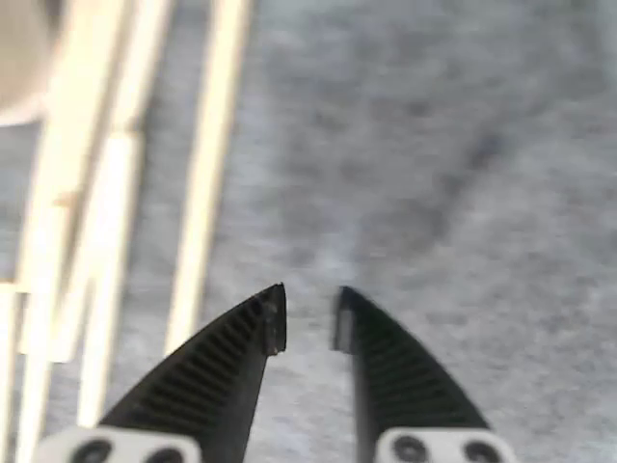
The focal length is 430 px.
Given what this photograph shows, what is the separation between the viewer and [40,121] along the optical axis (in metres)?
0.12

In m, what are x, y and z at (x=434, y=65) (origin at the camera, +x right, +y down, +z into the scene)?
(0.029, -0.041, 0.108)

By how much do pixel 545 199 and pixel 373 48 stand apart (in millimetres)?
63

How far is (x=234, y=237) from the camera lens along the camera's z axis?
0.431 ft

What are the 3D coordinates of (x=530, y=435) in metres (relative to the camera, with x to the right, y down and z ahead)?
(0.079, 0.076, 0.162)

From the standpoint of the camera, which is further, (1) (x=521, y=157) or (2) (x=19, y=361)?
(2) (x=19, y=361)

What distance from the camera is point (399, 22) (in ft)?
0.34

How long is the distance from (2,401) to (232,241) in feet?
0.38

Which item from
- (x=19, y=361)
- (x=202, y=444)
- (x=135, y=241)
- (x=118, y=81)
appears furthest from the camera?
(x=19, y=361)

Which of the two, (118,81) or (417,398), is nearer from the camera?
(417,398)

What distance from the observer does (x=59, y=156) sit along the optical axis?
0.12m

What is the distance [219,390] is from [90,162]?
71 mm

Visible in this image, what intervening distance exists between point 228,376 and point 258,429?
0.09m

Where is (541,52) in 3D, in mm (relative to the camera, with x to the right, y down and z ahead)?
(54, -43, 105)

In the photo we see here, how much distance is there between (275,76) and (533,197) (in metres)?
0.08

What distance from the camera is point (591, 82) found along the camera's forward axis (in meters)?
0.11

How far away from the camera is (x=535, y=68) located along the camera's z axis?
0.351ft

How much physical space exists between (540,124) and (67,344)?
0.16 meters

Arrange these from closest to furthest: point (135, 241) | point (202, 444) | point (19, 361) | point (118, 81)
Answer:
point (202, 444) < point (118, 81) < point (135, 241) < point (19, 361)

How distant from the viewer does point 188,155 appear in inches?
4.76

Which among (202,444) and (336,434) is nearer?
(202,444)

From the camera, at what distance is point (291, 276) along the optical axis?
13.6 cm

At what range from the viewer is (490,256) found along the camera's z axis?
13.0 centimetres
